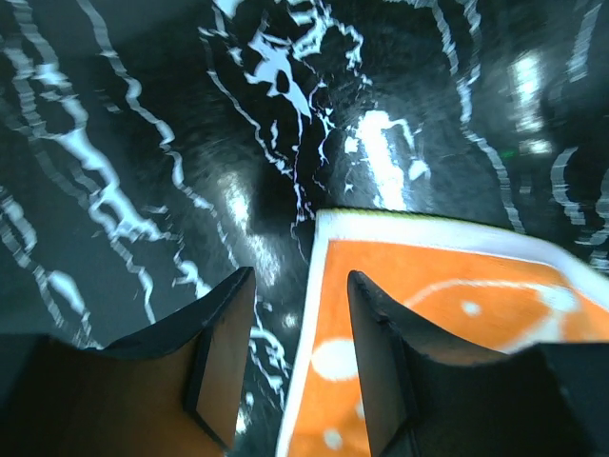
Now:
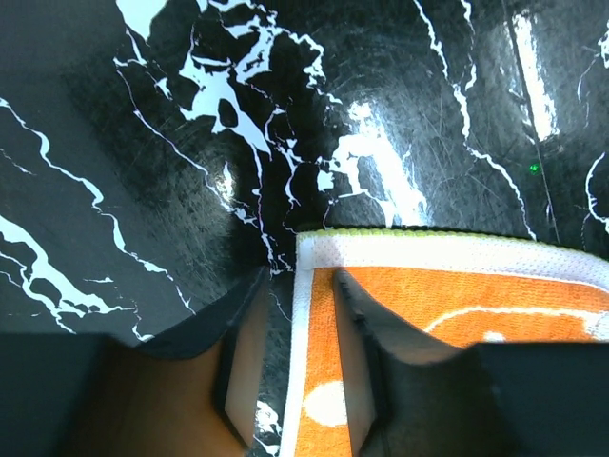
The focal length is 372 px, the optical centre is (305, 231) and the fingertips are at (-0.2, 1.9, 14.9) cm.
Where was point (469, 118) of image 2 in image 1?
[471, 107]
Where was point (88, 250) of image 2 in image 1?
[151, 183]
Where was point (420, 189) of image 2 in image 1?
[425, 161]
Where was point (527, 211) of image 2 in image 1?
[506, 190]
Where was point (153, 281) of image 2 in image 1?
[199, 216]
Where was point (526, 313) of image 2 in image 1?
[497, 286]
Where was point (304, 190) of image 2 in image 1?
[333, 151]
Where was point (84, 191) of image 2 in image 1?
[155, 133]
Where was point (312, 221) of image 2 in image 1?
[337, 178]
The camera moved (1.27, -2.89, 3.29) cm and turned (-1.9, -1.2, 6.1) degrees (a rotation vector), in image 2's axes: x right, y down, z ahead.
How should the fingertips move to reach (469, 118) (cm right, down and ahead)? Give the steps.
Match in image 1: (471, 107)
Lens distortion: small
Corrected for the turn = (471, 107) rotated by (1.9, 1.2, -6.1) degrees = (467, 74)
Shift in y = 74 - 118 = -44 px
Pixels from centre = 74 - 231 = -157 px
Depth = (focal length * move down - pixels from centre * move ahead) / shift = (372 * (-2.89) - (-157) * 3.29) / (-44) = (-1075.08 - (-516.53)) / (-44) = -558.55 / (-44) = 12.7 cm
Right of the camera = (x - centre x) * depth / focal length = (469 - 305) * 12.7 / 372 = 5.6 cm
Down from the camera = (y - centre y) * depth / focal length = (118 - 231) * 12.7 / 372 = -3.9 cm
Offset = (right, down, depth) - fingertips = (5.6, -3.9, 12.7) - (-0.2, 1.9, 14.9) = (5.8, -5.8, -2.2) cm
Is that point where the fingertips would close? no
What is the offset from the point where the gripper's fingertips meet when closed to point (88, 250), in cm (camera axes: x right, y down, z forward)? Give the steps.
Match in image 1: (151, 183)
Lens distortion: small
Corrected for the turn = (151, 183) rotated by (1.9, 1.2, -6.1) degrees = (155, 187)
Shift in x = 155 - 88 = 67 px
Pixels from centre = 155 - 305 = -150 px
Depth = (focal length * move right - pixels from centre * move ahead) / shift = (372 * 1.27 - (-150) * 3.29) / 67 = (472.44 - (-493.5)) / 67 = 965.94 / 67 = 14.4 cm
Right of the camera = (x - centre x) * depth / focal length = (88 - 305) * 14.4 / 372 = -8.4 cm
Down from the camera = (y - centre y) * depth / focal length = (250 - 231) * 14.4 / 372 = 0.7 cm
Offset = (right, down, depth) - fingertips = (-8.4, 0.7, 14.4) - (-0.2, 1.9, 14.9) = (-8.2, -1.2, -0.5) cm
Is that point where the fingertips would close? no
